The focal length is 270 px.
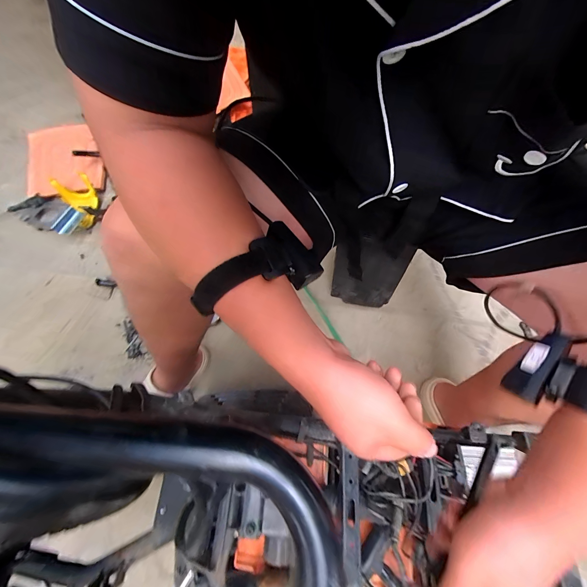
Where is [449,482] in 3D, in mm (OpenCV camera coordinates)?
(241, 292, 416)

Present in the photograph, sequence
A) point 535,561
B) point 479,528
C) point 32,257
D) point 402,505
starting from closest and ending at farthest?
1. point 535,561
2. point 479,528
3. point 402,505
4. point 32,257

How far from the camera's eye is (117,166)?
0.666 feet

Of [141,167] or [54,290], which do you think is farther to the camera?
[54,290]

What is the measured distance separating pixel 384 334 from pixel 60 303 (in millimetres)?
924

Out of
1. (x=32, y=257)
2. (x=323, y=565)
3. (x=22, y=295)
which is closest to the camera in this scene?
(x=323, y=565)

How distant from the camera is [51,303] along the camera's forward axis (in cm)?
75.7

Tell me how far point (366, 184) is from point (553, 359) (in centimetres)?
23.8

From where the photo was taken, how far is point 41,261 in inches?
32.45

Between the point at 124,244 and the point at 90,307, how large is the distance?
63.5 cm

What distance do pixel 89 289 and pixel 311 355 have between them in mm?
861

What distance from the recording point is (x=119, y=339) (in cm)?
73.1

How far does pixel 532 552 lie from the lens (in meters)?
0.188

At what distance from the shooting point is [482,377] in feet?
1.646

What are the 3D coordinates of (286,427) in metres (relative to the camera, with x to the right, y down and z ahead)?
(-0.011, 0.208, 0.415)

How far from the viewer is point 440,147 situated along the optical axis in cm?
25.8

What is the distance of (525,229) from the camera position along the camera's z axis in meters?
0.330

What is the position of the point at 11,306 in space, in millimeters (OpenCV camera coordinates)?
(-760, 34, 723)

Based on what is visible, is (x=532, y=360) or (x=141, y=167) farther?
(x=532, y=360)

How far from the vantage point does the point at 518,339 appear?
2.447 feet

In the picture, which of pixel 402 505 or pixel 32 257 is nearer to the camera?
pixel 402 505

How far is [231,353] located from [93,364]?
35.2 centimetres
